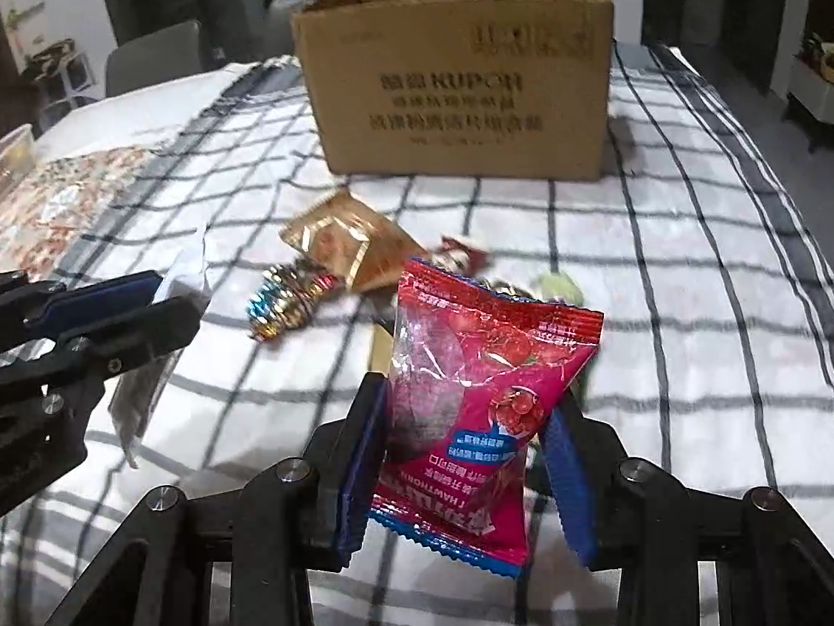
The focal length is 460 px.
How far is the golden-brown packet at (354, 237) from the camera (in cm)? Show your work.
Actual span ≈ 4.8 cm
Edge pixels: (329, 271), (375, 210)
Span in the image = sqrt((375 - 329)^2 + (271 - 210)^2) = 76 px
Depth = focal length * actual span / span in the image = 460 * 4.8 / 76 = 29.1 cm
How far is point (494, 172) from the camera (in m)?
0.366
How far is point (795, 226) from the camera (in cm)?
29.9
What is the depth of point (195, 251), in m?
0.143
